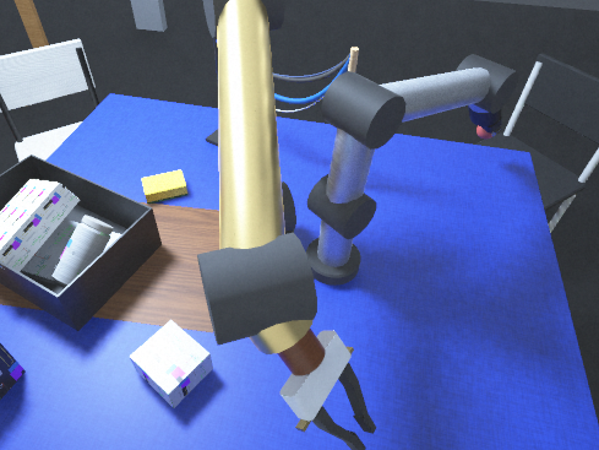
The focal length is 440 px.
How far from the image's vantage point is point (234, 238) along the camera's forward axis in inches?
20.50

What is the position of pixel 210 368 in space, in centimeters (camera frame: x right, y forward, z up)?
(-16.4, 80.4, -26.2)

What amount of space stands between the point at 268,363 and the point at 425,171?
704mm

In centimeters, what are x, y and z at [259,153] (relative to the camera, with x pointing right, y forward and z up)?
(-5.3, 56.8, 9.2)

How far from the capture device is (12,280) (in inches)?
33.11

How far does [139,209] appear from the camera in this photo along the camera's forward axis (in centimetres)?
94.6

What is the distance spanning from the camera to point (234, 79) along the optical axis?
2.030ft

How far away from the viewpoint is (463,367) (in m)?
0.85

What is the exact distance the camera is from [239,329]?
488 millimetres

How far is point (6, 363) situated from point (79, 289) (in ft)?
0.54

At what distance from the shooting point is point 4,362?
731 mm

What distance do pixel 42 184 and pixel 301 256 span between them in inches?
28.15

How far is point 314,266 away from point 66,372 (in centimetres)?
52.0

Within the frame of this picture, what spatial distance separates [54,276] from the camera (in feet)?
2.76

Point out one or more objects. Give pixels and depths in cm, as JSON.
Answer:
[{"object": "jar", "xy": [82, 249], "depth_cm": 84.6}, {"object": "sponge", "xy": [164, 186], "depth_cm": 109.5}, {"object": "box", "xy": [26, 223], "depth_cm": 84.0}]
